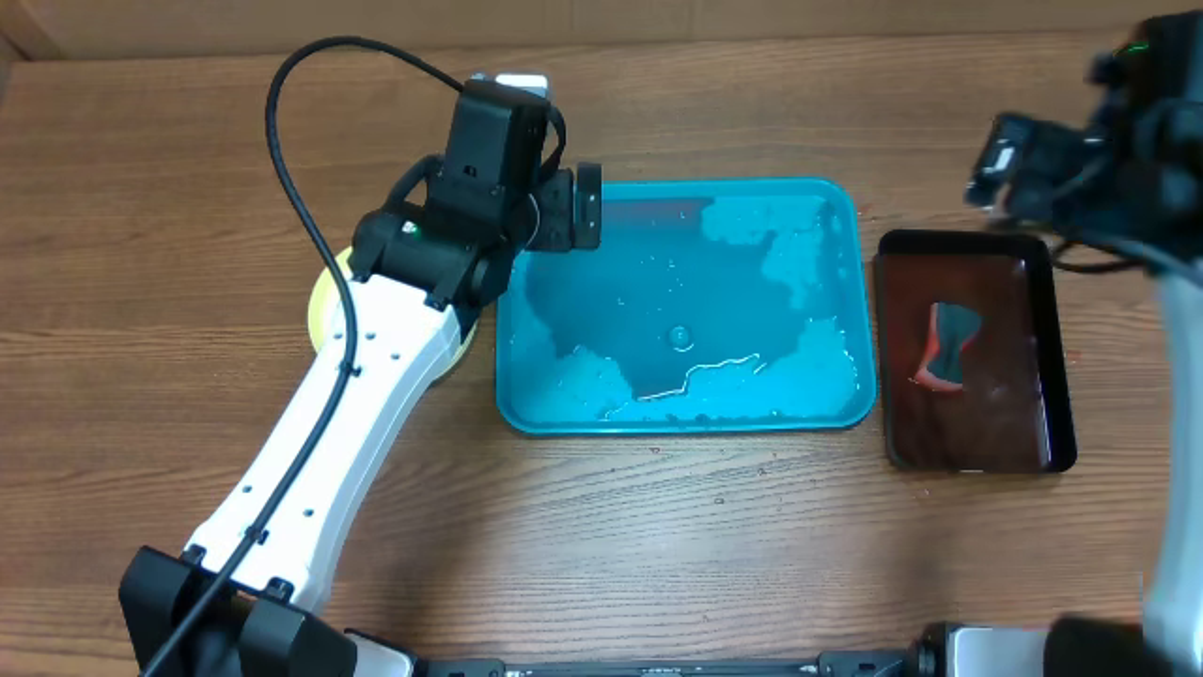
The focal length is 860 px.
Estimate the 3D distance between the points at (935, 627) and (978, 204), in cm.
35.2
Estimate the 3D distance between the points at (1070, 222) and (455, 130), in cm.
40.4
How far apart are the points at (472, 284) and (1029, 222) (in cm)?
37.7
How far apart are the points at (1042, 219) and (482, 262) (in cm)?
37.9
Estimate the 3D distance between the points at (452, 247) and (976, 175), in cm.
37.0
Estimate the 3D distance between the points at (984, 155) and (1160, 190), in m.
0.190
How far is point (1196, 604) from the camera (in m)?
0.388
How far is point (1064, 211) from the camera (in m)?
0.563
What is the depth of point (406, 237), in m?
0.498
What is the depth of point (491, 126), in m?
0.524
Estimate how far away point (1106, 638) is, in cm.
42.9
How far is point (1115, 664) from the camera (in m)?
0.419
